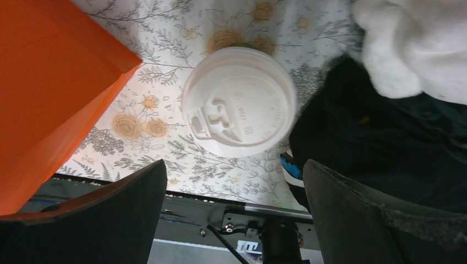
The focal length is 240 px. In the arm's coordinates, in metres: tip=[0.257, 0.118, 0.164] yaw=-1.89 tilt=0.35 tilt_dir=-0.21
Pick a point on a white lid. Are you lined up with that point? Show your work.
White lid: pixel (239, 99)
Spot straight below the gripper: (237, 129)
Offset right in the image ≈ 0.001 m
Offset up in the image ≈ 0.026 m
Image right, in the arm's axes = (cos(yaw), sin(yaw)) = (cos(-1.89), sin(-1.89)) = (-0.314, -0.949)
Image up, in the arm's axes = (-sin(yaw), cos(yaw)) = (0.949, -0.314)
Move = offset right * image right + offset up * image up = 0.001 * (-0.314, -0.949) + 0.026 * (0.949, -0.314) = (0.024, -0.009) m
Goal = tip + move = (0.257, 0.118) + (0.024, -0.009) = (0.281, 0.109) m
Distance to move = sqrt(0.024^2 + (-0.009)^2) = 0.026 m
Lined up (within 0.02 m)? 0.026 >= 0.02, so no
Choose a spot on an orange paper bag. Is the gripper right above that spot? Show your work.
Orange paper bag: pixel (69, 67)
Spot straight below the gripper: (237, 129)
Offset right in the image ≈ -0.133 m
Offset up in the image ≈ 0.046 m
Image right, in the arm's axes = (cos(yaw), sin(yaw)) = (cos(-1.89), sin(-1.89)) = (-0.314, -0.949)
Image up, in the arm's axes = (-sin(yaw), cos(yaw)) = (0.949, -0.314)
Move = offset right * image right + offset up * image up = -0.133 * (-0.314, -0.949) + 0.046 * (0.949, -0.314) = (0.085, 0.112) m
Goal = tip + move = (0.257, 0.118) + (0.085, 0.112) = (0.342, 0.230) m
Distance to move = sqrt(0.085^2 + 0.112^2) = 0.141 m
Lined up (within 0.02 m)? 0.141 >= 0.02, so no
